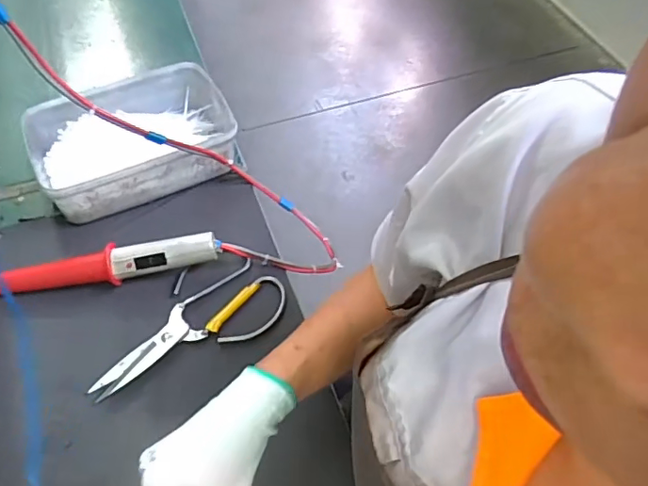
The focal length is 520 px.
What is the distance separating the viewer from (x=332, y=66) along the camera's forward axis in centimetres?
207.6

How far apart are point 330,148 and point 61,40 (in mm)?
1051

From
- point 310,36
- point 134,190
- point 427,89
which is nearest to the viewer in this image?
point 134,190

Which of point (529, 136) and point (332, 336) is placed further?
point (332, 336)

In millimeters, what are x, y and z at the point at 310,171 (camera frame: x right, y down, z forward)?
(-46, -228, 1686)

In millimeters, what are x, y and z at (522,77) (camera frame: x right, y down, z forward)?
(781, -654, 2145)

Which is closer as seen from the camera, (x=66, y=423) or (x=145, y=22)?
(x=66, y=423)

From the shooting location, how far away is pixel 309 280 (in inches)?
50.12

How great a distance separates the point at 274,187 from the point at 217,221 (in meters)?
1.018

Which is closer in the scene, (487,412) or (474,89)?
(487,412)

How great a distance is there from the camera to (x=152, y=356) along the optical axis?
19.36 inches

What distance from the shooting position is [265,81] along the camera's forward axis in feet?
6.694

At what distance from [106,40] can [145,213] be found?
0.361 m

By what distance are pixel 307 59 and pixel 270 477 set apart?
1878 mm

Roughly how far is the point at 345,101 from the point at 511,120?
1.730 meters

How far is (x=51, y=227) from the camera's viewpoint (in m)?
0.580

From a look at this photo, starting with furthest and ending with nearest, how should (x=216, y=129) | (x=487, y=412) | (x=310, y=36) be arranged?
(x=310, y=36), (x=216, y=129), (x=487, y=412)

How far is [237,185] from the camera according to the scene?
639 millimetres

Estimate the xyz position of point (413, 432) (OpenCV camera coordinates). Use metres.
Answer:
(0.048, 0.102, 0.285)

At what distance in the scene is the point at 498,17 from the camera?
211.7 cm

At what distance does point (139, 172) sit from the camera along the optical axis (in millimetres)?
559

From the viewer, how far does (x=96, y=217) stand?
22.79 inches

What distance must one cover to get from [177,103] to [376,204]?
1005mm
